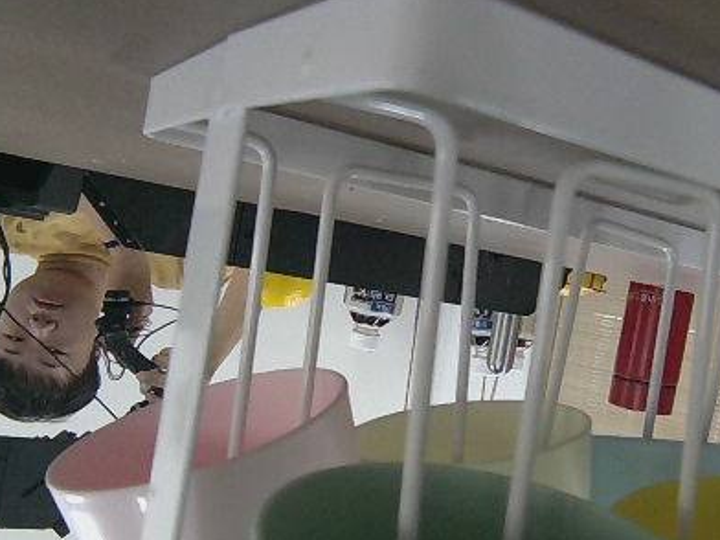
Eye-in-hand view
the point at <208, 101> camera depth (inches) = 6.5
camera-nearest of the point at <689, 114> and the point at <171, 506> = point at <689, 114>
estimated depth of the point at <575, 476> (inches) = 8.9
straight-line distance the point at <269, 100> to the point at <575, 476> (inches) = 5.5
